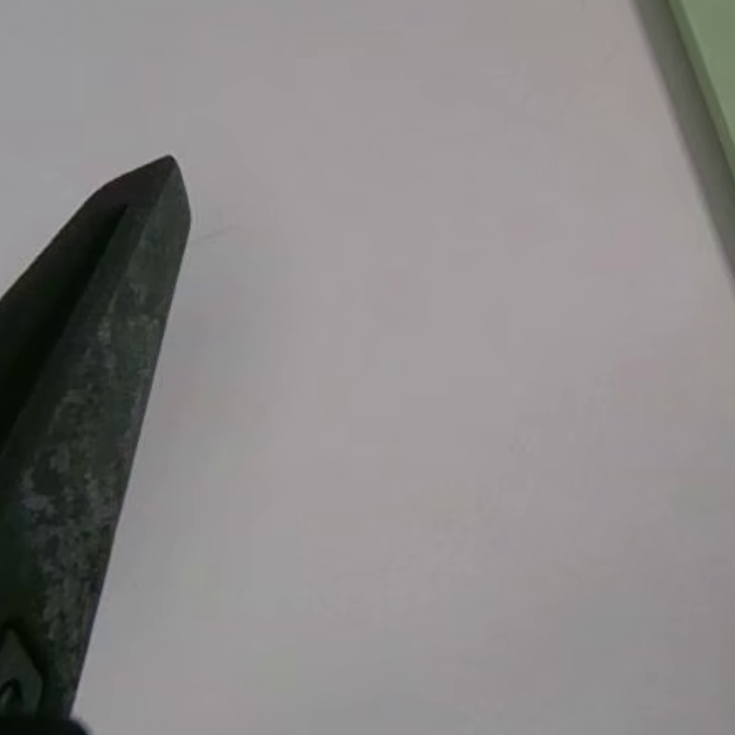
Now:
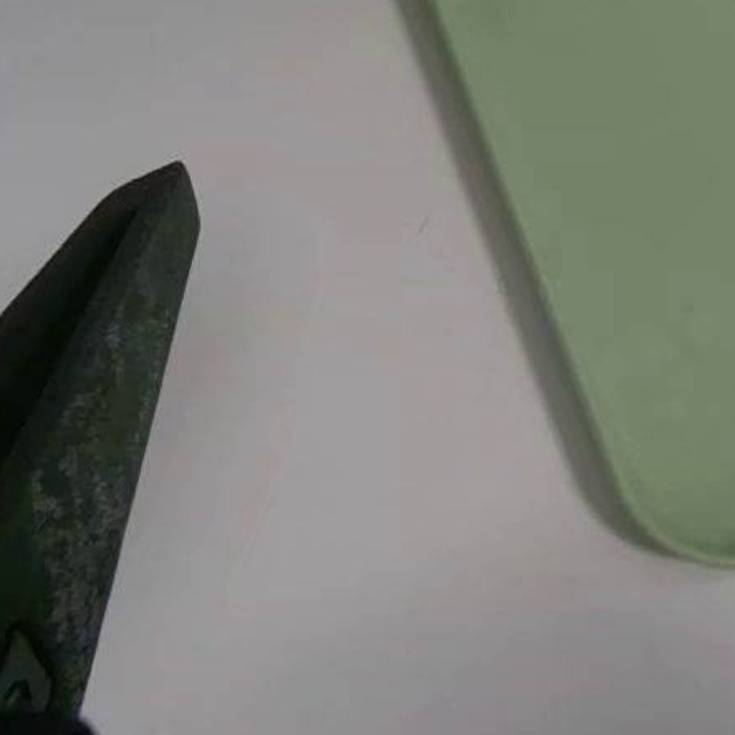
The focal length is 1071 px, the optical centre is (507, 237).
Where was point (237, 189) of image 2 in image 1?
[441, 12]
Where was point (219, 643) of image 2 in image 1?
[417, 415]
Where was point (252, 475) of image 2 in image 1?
[450, 268]
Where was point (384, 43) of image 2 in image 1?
out of view
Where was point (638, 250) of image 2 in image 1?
out of view
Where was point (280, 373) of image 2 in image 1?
[477, 178]
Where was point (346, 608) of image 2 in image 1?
[535, 394]
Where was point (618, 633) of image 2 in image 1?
out of view
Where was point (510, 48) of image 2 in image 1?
out of view
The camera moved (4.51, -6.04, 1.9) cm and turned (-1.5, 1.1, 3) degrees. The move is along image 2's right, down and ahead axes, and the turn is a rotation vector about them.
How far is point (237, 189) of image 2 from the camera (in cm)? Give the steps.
Same point in image 1: (441, 12)
Lens distortion: small
Without the rotation = (441, 12) rotated by (1.5, -1.1, -3) degrees = (407, -13)
Disparity in y = -13 - 189 = -202 px
Pixels from centre = -13 - 237 = -250 px
Depth = (focal length * move down - pixels from centre * move ahead) / disparity = (1071 * (-6.04) - (-250) * 1.9) / (-202) = (-6468.84 - (-475)) / (-202) = -5993.84 / (-202) = 29.7 cm
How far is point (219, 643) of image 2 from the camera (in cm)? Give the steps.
Same point in image 1: (417, 415)
Lens distortion: small
Without the rotation = (417, 415) rotated by (1.5, -1.1, -3) degrees = (405, 392)
Disparity in y = 392 - 643 = -251 px
Pixels from centre = 392 - 237 = 155 px
Depth = (focal length * move down - pixels from centre * move ahead) / disparity = (1071 * (-6.04) - 155 * 1.9) / (-251) = (-6468.84 - 294.5) / (-251) = -6763.34 / (-251) = 26.9 cm
